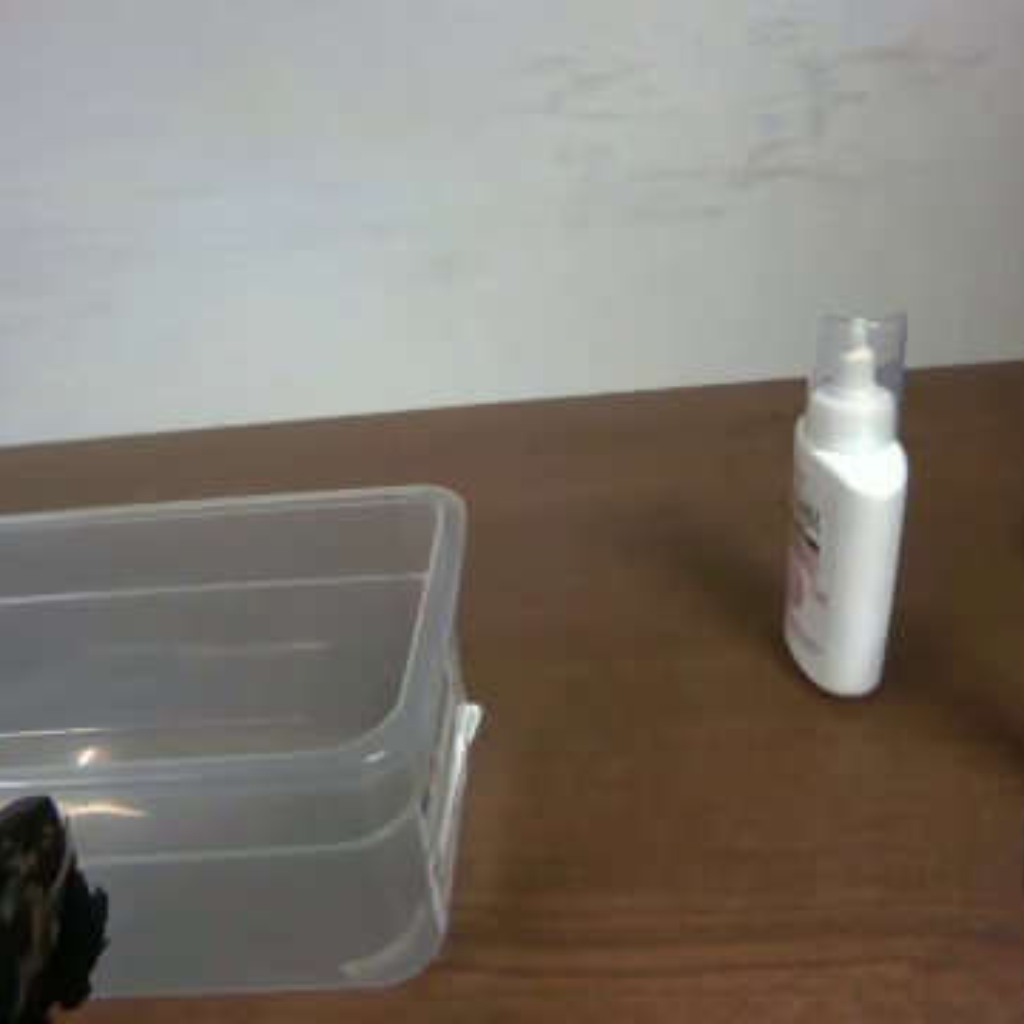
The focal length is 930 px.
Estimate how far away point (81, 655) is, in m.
0.356
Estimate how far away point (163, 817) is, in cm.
23.4
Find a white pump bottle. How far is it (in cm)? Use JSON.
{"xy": [846, 450], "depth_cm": 30.6}
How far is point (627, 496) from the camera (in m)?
0.500
